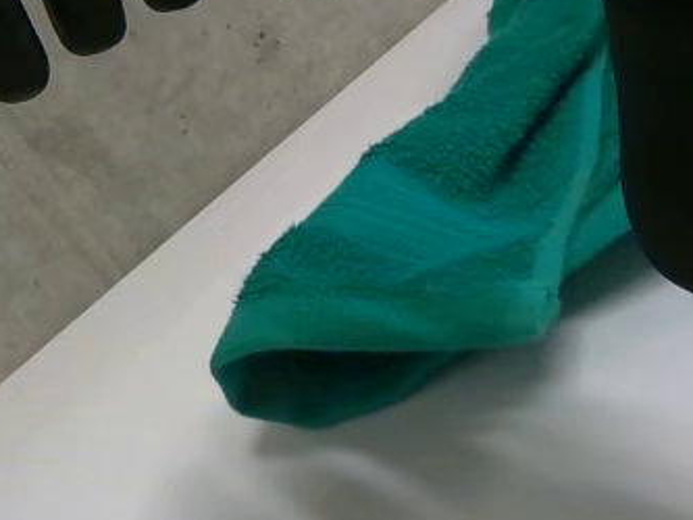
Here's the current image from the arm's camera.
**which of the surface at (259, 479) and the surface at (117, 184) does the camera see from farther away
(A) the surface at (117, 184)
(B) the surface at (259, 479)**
(A)

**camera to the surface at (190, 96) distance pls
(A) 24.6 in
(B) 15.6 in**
(A)

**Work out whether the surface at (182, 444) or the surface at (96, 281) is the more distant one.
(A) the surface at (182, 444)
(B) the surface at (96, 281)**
(B)

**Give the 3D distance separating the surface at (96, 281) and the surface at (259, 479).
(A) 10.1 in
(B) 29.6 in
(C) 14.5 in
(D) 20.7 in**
(C)

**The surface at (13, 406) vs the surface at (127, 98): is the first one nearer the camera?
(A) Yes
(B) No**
(A)

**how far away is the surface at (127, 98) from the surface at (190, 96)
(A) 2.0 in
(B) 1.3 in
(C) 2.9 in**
(A)

